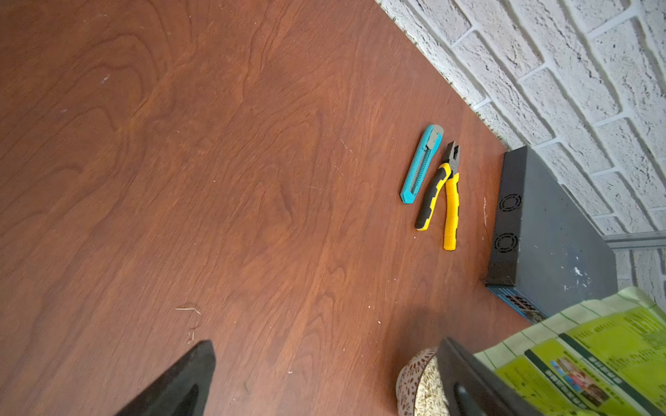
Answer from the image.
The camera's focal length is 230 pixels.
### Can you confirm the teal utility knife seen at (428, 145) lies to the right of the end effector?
Yes.

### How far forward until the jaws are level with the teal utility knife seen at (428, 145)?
Approx. 12.4 inches.

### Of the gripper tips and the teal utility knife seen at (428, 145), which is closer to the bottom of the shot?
The gripper tips.

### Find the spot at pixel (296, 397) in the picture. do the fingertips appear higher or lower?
Higher.

